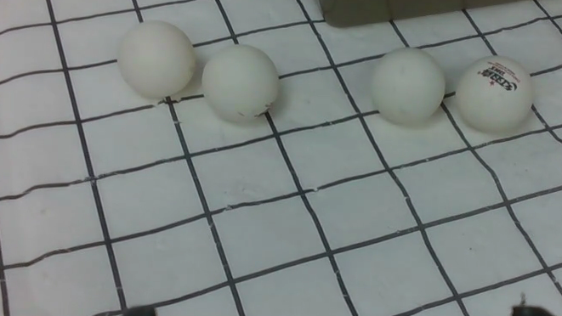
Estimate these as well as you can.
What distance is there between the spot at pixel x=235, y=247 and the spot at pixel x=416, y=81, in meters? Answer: 0.128m
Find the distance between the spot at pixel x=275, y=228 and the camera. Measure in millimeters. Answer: 375mm
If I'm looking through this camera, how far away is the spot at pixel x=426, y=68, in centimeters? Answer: 39.9cm
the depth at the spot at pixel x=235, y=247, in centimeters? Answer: 36.7cm
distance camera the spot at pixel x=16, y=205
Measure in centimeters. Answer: 37.8cm
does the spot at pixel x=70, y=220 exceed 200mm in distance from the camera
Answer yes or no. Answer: yes
